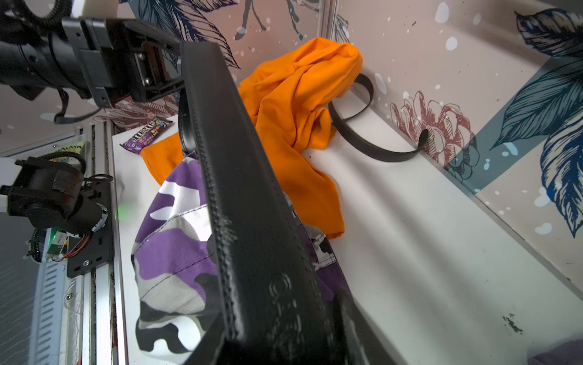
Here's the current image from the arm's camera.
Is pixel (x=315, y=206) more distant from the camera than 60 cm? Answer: nope
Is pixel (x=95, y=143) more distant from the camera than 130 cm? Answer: nope
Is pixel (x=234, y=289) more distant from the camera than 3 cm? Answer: yep
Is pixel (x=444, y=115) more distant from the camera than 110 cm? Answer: nope
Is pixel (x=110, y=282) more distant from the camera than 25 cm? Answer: yep
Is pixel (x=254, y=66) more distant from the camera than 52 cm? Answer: yep
